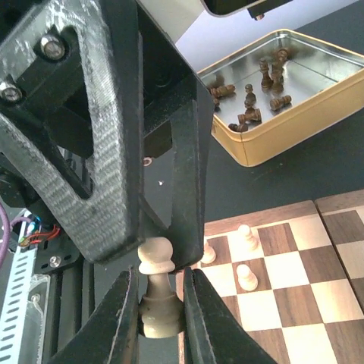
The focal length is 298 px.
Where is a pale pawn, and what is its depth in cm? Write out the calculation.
Location: (157, 262)
Opposite edges: (160, 238), (161, 337)
Size in pixels = sqrt((161 - 160)^2 + (337 - 238)^2) = 99 px
Actual size ≈ 2.8 cm
Depth = focal length * actual size / size in pixels = 298 * 2.8 / 99 = 8.4 cm
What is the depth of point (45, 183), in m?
0.084
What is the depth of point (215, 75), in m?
0.484
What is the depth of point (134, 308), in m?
0.076
